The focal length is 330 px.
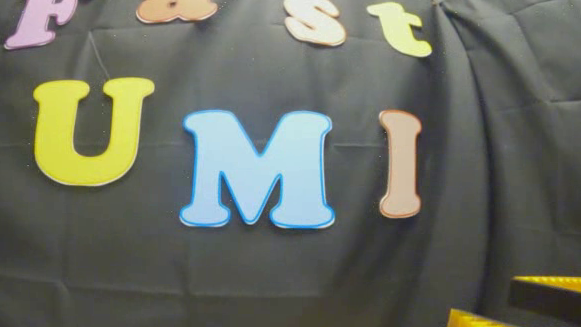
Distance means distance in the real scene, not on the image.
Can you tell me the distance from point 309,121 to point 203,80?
0.831 feet

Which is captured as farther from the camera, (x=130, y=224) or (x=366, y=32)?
(x=366, y=32)

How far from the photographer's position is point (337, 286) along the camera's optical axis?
0.687m

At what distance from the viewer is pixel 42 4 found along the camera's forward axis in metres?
0.569

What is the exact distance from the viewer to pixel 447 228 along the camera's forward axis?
2.500ft

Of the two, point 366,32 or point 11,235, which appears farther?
point 366,32

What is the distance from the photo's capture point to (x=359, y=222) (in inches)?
28.50

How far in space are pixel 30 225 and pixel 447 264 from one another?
1.022 meters

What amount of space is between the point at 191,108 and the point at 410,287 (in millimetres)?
740

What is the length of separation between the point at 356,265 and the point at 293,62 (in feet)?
1.827

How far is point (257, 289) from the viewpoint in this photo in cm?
62.7

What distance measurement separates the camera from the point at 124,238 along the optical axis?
56.8 cm

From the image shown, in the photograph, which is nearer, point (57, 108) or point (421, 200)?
point (57, 108)

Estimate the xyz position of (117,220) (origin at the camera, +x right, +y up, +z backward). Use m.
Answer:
(-0.347, -0.129, -0.568)

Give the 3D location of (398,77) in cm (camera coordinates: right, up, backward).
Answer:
(30.7, 26.4, -81.4)

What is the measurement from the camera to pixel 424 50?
848mm

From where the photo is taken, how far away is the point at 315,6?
2.602 feet

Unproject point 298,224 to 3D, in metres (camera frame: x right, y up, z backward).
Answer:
(0.020, -0.144, -0.668)

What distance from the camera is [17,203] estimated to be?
497 millimetres

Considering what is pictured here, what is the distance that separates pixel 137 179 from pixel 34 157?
9.85 inches

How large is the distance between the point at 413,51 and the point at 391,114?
277 millimetres
